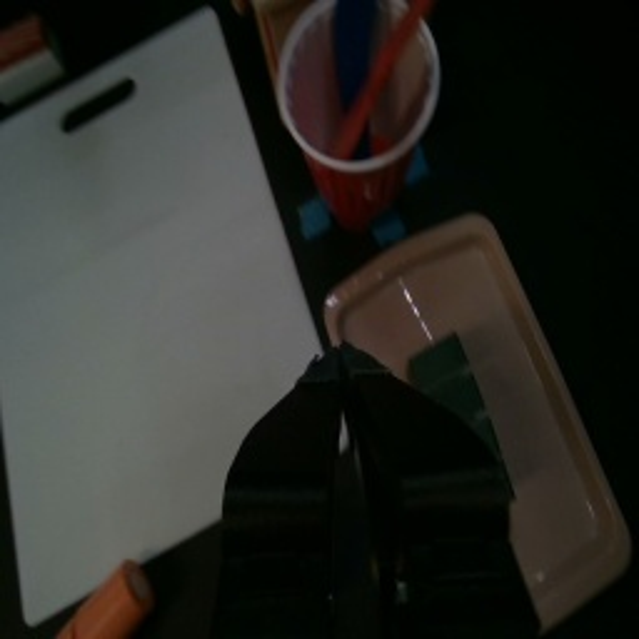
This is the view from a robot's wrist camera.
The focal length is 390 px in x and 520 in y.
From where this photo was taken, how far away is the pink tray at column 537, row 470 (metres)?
~0.286 m

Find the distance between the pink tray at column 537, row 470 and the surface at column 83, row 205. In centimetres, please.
~44.0 cm

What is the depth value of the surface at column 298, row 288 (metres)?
~0.339 m

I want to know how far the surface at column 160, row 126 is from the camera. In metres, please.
~0.395 m

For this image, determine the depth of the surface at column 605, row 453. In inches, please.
~11.2 in

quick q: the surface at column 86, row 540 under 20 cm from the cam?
No

